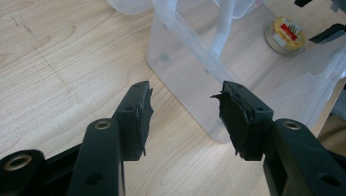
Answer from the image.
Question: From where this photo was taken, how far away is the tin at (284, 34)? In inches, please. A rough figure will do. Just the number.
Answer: 12

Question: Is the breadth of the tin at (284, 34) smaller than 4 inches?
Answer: yes

